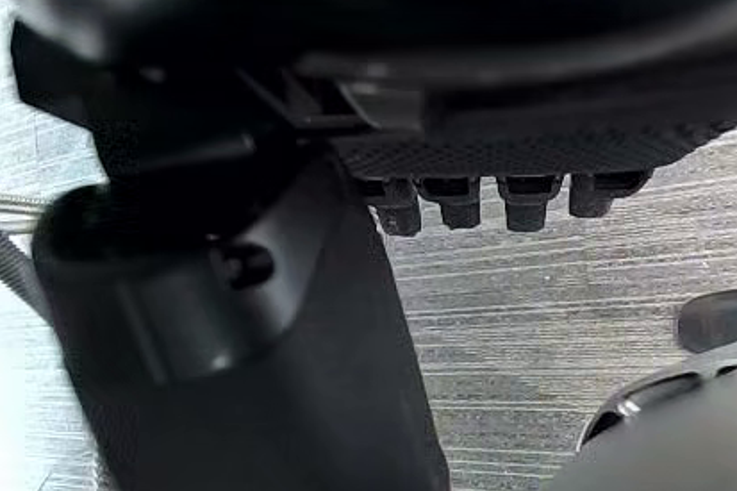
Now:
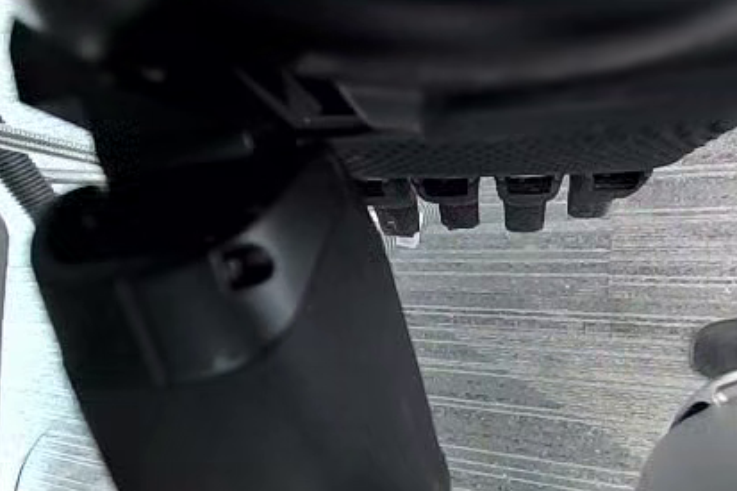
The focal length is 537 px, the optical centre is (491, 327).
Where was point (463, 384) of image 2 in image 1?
[453, 386]
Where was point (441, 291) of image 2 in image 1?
[422, 296]
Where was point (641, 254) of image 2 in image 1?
[616, 237]
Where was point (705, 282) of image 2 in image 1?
[682, 259]
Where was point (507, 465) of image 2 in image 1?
[507, 461]
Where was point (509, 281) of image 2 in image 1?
[489, 278]
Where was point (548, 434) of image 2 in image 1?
[544, 426]
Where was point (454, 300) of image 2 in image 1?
[436, 303]
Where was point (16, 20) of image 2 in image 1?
on the gripper
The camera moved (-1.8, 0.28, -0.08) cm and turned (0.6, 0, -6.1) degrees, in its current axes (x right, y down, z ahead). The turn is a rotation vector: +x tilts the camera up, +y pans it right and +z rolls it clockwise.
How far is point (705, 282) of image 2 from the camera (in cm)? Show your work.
In image 1: (682, 259)
Lens distortion: small
Without the rotation = (682, 259) rotated by (-0.6, 0, 6.1) degrees = (688, 285)
Disparity in x = 688 - 705 = -17 px
Pixels from centre = 688 - 491 = 197 px
Depth = (focal length * move right - pixels from centre * move ahead) / disparity = (537 * (-1.8) - 197 * (-0.08)) / (-17) = (-966.6 - (-15.76)) / (-17) = -950.84 / (-17) = 55.9 cm
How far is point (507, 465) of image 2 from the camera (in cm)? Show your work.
In image 1: (507, 461)
Lens distortion: small
Without the rotation = (507, 461) rotated by (-0.6, 0, 6.1) degrees = (492, 468)
Disparity in x = 492 - 507 = -15 px
Pixels from centre = 492 - 491 = 1 px
Depth = (focal length * move right - pixels from centre * move ahead) / disparity = (537 * (-1.8) - 1 * (-0.08)) / (-15) = (-966.6 - (-0.08)) / (-15) = -966.52 / (-15) = 64.4 cm
